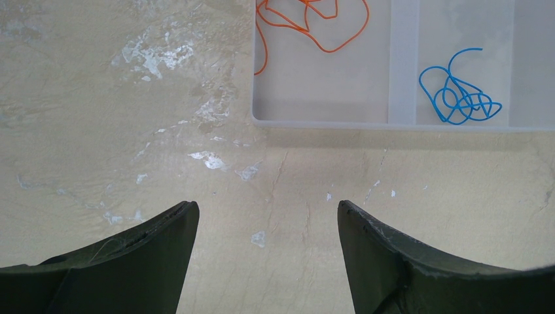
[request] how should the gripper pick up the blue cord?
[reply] Pinch the middle of the tangle and lift slowly so any loose loops clear the bin wall.
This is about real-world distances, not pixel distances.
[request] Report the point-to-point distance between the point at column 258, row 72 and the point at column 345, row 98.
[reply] 9 centimetres
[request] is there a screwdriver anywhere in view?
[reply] No, I don't see a screwdriver.
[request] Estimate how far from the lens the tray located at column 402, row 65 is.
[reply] 30 centimetres
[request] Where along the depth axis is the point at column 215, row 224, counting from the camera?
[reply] 29 centimetres
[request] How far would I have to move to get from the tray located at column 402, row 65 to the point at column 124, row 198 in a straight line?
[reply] 32 centimetres
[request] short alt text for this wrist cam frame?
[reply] Gripper facing a divided bin of cords
